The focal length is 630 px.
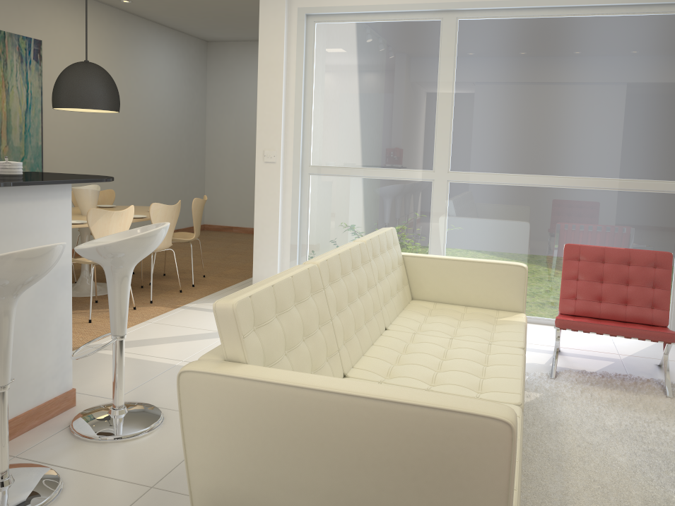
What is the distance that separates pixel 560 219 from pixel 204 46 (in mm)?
7196

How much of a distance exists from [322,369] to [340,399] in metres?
0.75

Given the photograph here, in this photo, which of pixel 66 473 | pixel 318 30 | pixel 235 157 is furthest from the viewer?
pixel 235 157

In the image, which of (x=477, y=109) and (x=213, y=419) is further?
(x=477, y=109)

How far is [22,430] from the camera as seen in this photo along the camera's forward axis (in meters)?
3.04

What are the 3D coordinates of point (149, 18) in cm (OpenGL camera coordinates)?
(-265, 331, -864)

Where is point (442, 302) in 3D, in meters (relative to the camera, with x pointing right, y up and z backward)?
(0.68, -0.32, -4.11)

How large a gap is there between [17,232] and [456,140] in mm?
3682

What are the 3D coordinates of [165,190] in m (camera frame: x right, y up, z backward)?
(-2.64, 0.96, -9.58)

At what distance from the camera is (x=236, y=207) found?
10.6 metres

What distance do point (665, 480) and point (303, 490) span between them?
1882mm

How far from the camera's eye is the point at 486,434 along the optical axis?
162cm

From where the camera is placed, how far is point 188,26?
30.0 feet

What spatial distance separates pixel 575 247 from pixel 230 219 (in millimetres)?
7162

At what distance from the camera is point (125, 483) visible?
2.64 metres

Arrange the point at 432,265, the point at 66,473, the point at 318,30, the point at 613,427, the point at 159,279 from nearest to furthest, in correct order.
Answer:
the point at 66,473
the point at 613,427
the point at 432,265
the point at 318,30
the point at 159,279

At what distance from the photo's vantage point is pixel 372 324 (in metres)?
3.20

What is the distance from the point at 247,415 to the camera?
5.98 ft

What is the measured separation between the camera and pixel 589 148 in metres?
5.11

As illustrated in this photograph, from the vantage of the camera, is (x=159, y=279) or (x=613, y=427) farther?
(x=159, y=279)

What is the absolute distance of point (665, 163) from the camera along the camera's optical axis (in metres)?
4.96

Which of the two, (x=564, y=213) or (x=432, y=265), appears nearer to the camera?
(x=432, y=265)

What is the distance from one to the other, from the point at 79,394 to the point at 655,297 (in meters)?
3.67
